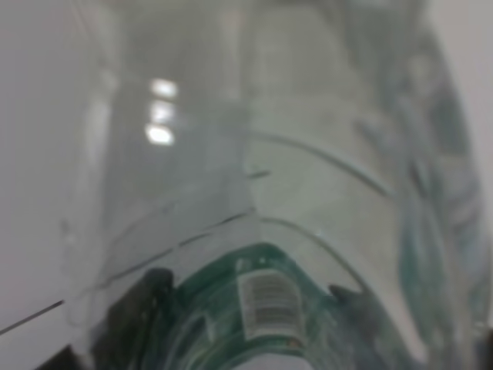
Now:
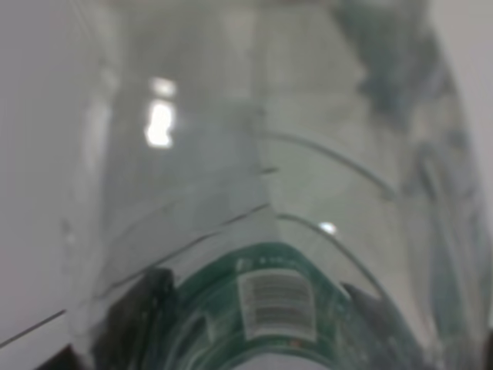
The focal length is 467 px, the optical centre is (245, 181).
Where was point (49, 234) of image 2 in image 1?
[39, 230]
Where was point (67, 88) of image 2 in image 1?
[62, 83]
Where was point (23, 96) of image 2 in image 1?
[17, 90]
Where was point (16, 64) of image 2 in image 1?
[11, 57]
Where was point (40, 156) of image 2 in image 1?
[32, 150]
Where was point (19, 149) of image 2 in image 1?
[11, 143]
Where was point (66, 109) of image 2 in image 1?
[60, 105]
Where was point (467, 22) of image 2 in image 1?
[464, 34]
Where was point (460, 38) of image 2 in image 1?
[455, 49]
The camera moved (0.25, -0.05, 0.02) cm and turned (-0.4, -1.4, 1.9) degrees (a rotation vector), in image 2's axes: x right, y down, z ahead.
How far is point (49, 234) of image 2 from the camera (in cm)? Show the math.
Same point in image 1: (39, 230)
Lens distortion: small
With the camera's turn undone = (39, 230) rotated by (0.4, 1.4, -1.9) degrees = (54, 233)
Parallax in x = 54 − 49 = 5 px, too small to triangulate
Depth by eye ≈ 24.4 cm
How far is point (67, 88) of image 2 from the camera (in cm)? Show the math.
Same point in image 1: (62, 83)
Lens distortion: small
With the camera's turn undone = (62, 83) rotated by (0.4, 1.4, -1.9) degrees = (72, 86)
Parallax in x = 72 − 67 = 5 px, too small to triangulate
Depth by eye ≈ 24.1 cm
